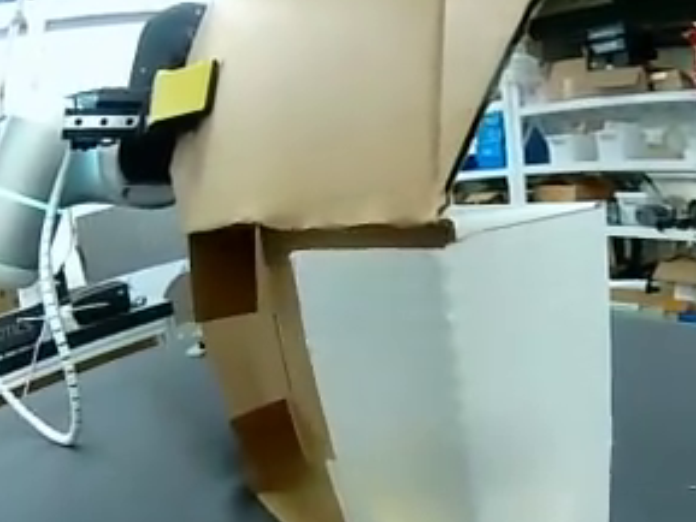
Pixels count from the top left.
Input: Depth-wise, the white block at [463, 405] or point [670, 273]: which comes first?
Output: That's the white block at [463, 405].
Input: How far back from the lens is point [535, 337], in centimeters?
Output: That's 7.8 cm.
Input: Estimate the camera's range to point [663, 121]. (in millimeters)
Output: That's 2284 mm.
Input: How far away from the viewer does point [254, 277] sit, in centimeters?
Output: 26.5 cm.
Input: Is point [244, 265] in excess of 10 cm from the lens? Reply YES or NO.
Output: YES
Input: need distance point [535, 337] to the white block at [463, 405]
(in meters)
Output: Just about 0.017 m.
